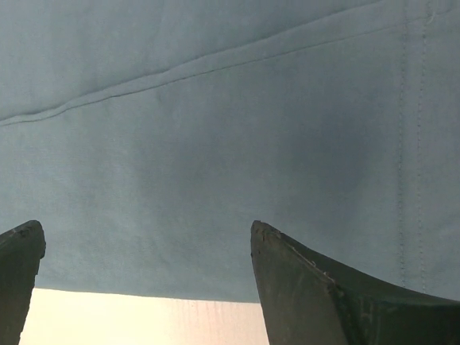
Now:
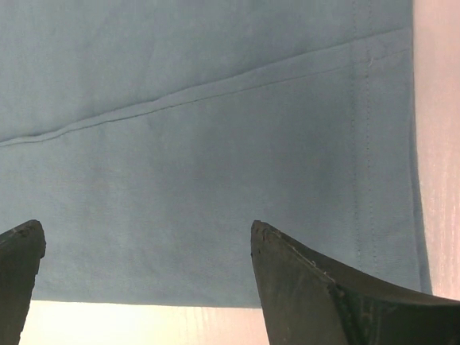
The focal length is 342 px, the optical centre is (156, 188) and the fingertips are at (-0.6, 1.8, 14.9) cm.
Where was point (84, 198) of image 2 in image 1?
[89, 181]
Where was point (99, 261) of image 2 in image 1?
[106, 251]
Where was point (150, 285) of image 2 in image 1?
[161, 277]
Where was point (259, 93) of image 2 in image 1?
[287, 60]
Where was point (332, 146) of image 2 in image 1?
[374, 123]
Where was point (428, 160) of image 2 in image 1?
out of view
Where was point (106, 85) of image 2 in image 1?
[110, 55]
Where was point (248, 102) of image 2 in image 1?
[273, 71]
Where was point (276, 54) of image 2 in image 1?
[309, 13]
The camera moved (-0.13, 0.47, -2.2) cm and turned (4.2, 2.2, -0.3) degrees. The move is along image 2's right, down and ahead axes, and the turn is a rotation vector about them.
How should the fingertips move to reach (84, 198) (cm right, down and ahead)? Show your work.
Match in image 1: (89, 181)
Lens distortion: small
Without the rotation = (89, 181) rotated by (-4.2, -2.2, 0.3) degrees = (75, 206)
Parallax in x = 75 - 84 = -9 px, too small to triangulate
Depth ≈ 23.1 cm
Right of the camera = (x - centre x) · depth / focal length = (84 - 156) · 23.1 / 342 = -4.9 cm
Down from the camera = (y - centre y) · depth / focal length = (198 - 188) · 23.1 / 342 = 0.7 cm
Offset = (right, down, depth) - fingertips = (-4.9, 0.7, 23.1) - (-0.6, 1.8, 14.9) = (-4.3, -1.1, 8.2) cm
If I closed now, would that point be between the fingertips? no
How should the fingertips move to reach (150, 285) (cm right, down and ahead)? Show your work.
Match in image 1: (161, 277)
Lens distortion: small
Without the rotation = (161, 277) rotated by (-4.2, -2.2, 0.3) degrees = (147, 304)
Parallax in y = 304 - 285 = 19 px
Pixels from centre = 304 - 188 = 116 px
Depth = (focal length · move down - pixels from centre · move ahead) / parallax = (342 · 0.47 - 116 · (-2.2)) / 19 = (160.74 - (-255.2)) / 19 = 415.94 / 19 = 21.9 cm
Right of the camera = (x - centre x) · depth / focal length = (150 - 156) · 21.9 / 342 = -0.4 cm
Down from the camera = (y - centre y) · depth / focal length = (285 - 188) · 21.9 / 342 = 6.2 cm
Offset = (right, down, depth) - fingertips = (-0.4, 6.2, 21.9) - (-0.6, 1.8, 14.9) = (0.2, 4.4, 7.0) cm
If I closed now, would that point be between the fingertips? no
